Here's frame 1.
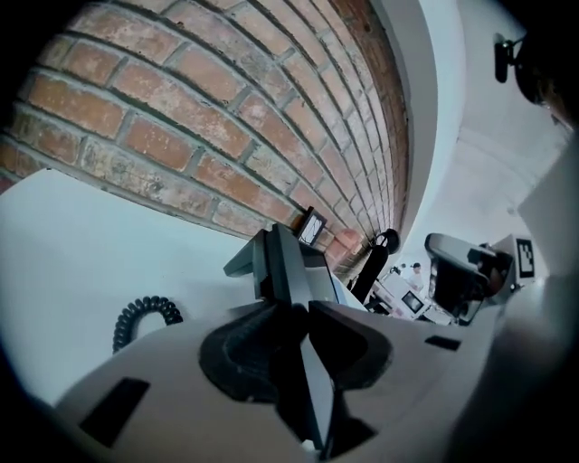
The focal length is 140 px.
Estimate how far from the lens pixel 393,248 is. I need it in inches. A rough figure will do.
28 inches

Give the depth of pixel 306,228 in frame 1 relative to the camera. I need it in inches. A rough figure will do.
14 inches

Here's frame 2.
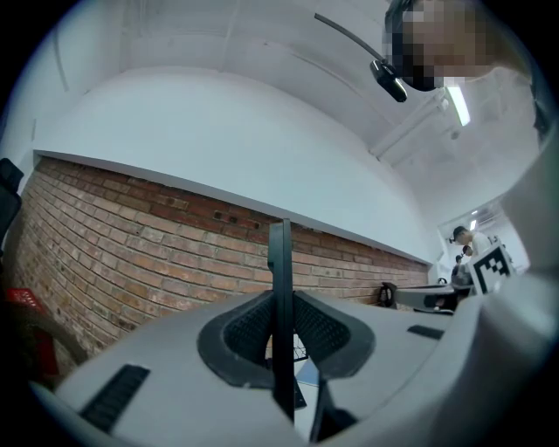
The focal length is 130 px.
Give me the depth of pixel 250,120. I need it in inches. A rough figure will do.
28 inches

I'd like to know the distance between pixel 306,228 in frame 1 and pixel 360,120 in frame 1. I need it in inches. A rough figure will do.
13 inches

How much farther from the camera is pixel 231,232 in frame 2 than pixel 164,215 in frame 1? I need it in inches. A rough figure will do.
16 inches

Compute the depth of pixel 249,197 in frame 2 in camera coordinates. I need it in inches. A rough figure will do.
21 inches

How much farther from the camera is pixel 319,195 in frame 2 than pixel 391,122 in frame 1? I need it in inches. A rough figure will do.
14 inches

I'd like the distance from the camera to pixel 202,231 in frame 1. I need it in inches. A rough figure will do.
9 inches

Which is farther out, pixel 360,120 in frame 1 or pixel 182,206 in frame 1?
Pixel 360,120 in frame 1

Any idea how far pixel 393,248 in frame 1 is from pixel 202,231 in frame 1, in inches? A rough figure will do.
36 inches

